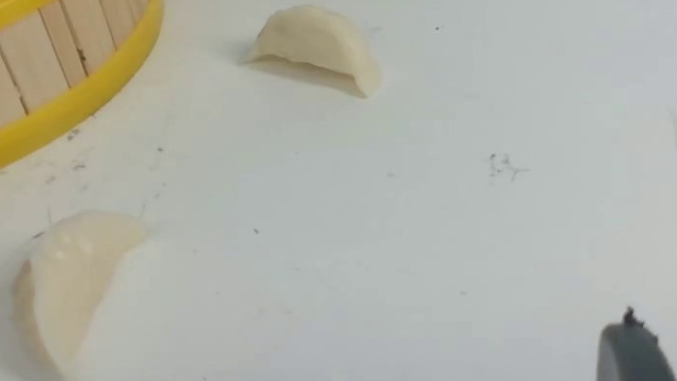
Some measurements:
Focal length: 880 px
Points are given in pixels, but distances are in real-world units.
point column 141, row 37 → point column 383, row 177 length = 13.2 centimeters
depth excess of point column 141, row 37 over point column 118, row 342 = 10.2 centimeters
point column 640, row 16 camera distance = 37.6 centimeters
